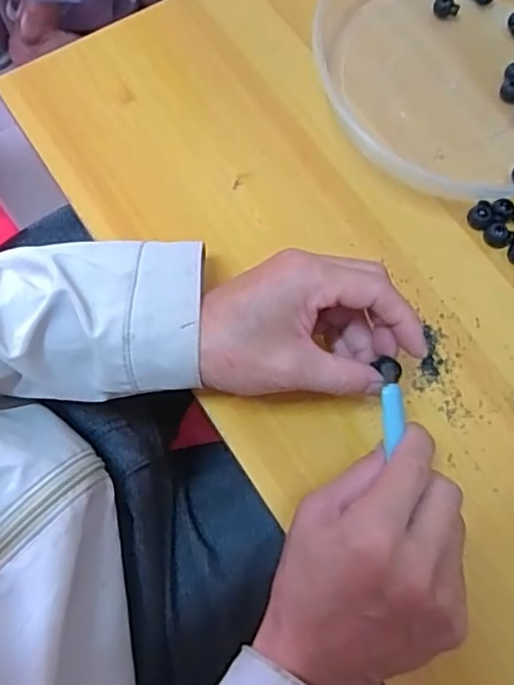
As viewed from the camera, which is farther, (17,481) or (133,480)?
(133,480)

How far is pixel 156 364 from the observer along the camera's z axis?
32.6 centimetres

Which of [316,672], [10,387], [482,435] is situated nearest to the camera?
[316,672]

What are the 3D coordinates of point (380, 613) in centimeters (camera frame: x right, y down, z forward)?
(5.6, 12.3, 28.9)

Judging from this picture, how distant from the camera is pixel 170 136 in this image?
424mm

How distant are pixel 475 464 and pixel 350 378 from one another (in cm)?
10.8

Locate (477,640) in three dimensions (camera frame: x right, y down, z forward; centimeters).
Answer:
(12.2, 16.4, 35.7)

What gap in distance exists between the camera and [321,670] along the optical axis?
30.2 centimetres

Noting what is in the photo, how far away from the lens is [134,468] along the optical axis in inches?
15.36

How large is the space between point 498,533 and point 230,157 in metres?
0.29

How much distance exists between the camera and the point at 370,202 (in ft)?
1.39

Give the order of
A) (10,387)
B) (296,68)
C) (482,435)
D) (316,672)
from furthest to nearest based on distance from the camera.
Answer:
1. (296,68)
2. (482,435)
3. (10,387)
4. (316,672)

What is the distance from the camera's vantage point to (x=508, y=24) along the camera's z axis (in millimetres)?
477

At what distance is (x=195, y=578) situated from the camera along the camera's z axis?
1.373ft

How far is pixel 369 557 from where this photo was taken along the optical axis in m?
0.28

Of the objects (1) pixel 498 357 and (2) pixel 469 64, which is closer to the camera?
(1) pixel 498 357

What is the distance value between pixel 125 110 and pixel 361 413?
0.27 metres

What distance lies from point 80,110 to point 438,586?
371mm

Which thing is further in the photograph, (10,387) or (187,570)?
(187,570)

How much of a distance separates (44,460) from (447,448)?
237mm

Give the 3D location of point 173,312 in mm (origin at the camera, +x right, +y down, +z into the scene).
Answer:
(-45, -17, 326)

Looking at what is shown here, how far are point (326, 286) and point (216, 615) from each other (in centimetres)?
23.8

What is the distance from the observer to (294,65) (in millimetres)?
437
